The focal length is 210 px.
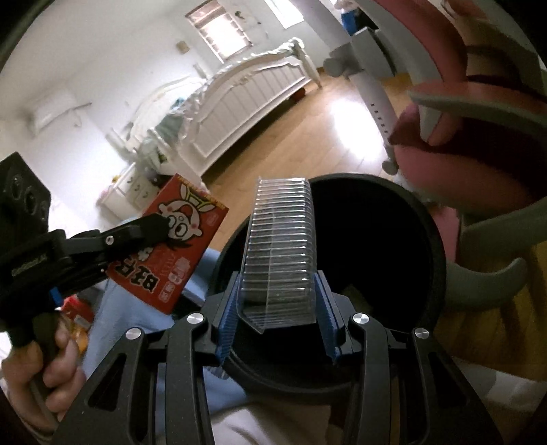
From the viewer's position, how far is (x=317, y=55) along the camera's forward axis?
2.446 m

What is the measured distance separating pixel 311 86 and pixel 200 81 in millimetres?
2108

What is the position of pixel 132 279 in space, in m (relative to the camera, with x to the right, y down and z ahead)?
(-0.095, 0.034, 0.114)

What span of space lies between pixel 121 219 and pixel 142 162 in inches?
34.07

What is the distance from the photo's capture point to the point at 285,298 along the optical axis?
0.114 metres

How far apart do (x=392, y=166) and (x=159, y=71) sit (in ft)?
12.825

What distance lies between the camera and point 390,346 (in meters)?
0.065

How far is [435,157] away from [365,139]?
936 millimetres

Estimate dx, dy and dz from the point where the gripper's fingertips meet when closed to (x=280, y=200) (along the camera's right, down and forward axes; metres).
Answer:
(0.003, -0.057, 0.022)

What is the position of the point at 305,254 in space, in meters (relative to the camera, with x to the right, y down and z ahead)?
(0.018, 0.016, 0.125)

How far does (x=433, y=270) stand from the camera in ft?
0.467

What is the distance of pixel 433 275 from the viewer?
0.140 metres

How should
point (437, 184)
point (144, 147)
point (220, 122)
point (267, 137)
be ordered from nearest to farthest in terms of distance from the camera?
point (437, 184) < point (220, 122) < point (267, 137) < point (144, 147)

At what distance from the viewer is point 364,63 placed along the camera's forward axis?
0.804 feet

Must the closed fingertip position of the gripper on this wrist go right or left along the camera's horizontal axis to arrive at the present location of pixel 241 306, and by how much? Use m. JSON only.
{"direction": "left", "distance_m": 0.020}

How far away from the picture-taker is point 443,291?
0.422 ft

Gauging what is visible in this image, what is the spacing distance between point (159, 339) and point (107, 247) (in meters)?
0.065

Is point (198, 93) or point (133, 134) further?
point (133, 134)

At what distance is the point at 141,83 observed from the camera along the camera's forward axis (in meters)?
2.332

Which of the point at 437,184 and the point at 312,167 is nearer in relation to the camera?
the point at 437,184

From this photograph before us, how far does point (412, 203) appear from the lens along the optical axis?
0.620ft

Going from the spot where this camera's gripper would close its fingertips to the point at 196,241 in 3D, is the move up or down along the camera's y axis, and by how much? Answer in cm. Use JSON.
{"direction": "up", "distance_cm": 2.7}

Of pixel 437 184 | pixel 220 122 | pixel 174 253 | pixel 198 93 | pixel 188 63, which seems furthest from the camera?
pixel 188 63

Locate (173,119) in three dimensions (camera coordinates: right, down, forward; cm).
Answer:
(-72.6, -77.6, 124.6)

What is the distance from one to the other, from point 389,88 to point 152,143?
2.285 m

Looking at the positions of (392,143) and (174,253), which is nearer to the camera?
(174,253)

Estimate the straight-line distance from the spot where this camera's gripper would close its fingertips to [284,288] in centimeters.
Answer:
1.4
